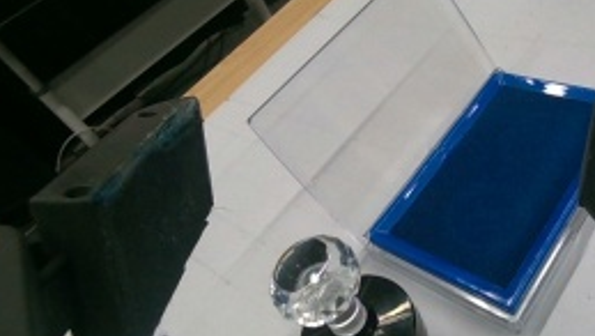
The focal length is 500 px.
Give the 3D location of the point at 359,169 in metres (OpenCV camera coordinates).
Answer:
(0.033, 0.001, 0.258)

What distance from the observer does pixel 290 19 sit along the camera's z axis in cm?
53.0

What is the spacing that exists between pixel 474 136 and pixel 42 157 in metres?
1.594

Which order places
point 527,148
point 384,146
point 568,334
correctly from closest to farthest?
point 568,334, point 527,148, point 384,146

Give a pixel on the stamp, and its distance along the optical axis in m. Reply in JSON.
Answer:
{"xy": [350, 327], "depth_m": 0.199}

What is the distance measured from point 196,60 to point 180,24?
25.2cm

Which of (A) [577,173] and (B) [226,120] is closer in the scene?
(A) [577,173]

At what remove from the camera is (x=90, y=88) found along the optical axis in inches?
64.08

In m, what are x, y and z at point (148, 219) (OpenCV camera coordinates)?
(-0.023, 0.008, 0.084)

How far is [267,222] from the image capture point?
1.030 feet

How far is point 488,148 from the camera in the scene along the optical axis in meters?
0.253

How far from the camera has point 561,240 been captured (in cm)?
20.3

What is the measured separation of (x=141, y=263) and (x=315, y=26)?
407 millimetres

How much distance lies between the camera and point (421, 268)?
0.738ft

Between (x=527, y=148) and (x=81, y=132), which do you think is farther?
(x=81, y=132)

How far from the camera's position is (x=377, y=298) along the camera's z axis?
211 mm

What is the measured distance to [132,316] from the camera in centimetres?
7.8

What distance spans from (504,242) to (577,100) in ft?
0.318
